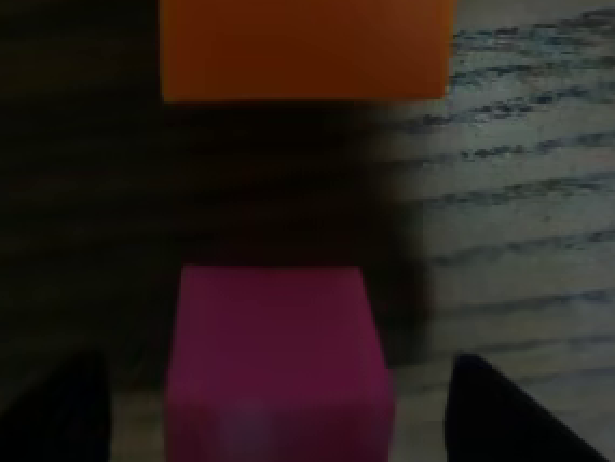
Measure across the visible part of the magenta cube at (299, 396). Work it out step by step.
True span ≈ 2.5 cm
Endpoints: (167, 396), (393, 396)
Span in pixels = 393 − 167 = 226 px
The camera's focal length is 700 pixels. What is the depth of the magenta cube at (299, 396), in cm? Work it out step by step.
Distance from the camera = focal length × true span / span in pixels = 700 × 2.5 / 226 = 7.7 cm
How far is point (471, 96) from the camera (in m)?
0.090
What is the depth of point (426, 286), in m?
0.101
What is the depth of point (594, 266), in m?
0.101
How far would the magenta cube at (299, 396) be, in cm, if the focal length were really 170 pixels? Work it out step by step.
Distance from the camera = focal length × true span / span in pixels = 170 × 2.5 / 226 = 1.9 cm
